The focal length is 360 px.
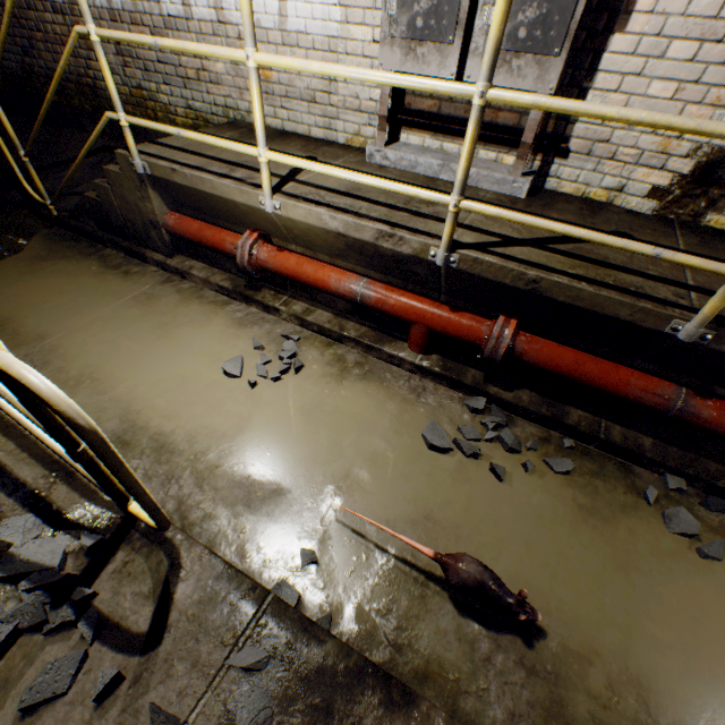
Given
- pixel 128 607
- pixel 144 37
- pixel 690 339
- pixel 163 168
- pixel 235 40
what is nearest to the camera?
pixel 128 607

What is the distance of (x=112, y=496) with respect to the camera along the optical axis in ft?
5.21

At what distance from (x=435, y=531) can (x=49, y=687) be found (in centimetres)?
162

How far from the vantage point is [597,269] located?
2002 millimetres

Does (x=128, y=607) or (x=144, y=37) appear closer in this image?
(x=128, y=607)

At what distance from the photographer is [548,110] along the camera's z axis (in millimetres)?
1479

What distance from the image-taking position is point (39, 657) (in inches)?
52.4

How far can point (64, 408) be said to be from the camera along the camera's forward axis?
3.18 ft

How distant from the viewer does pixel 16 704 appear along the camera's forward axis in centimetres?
123

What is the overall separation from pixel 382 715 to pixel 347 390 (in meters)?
1.67

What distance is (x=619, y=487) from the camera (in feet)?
7.09

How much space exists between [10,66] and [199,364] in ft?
19.2

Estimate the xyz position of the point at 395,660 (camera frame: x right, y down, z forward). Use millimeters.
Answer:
(141, 1260, 1530)

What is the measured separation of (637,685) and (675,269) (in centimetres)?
206

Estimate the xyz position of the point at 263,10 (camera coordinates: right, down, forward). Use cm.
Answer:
(-83, -294, 303)

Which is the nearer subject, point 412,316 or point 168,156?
point 412,316

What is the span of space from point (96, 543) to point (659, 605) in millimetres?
2622

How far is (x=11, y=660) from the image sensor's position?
1314 millimetres

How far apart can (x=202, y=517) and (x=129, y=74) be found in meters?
4.92

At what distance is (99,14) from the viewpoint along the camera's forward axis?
379 cm

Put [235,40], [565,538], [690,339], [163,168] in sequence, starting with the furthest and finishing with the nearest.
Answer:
[235,40], [163,168], [565,538], [690,339]

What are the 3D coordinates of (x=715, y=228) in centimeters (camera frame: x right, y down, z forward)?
(244, -93, 251)

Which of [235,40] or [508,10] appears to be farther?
[235,40]
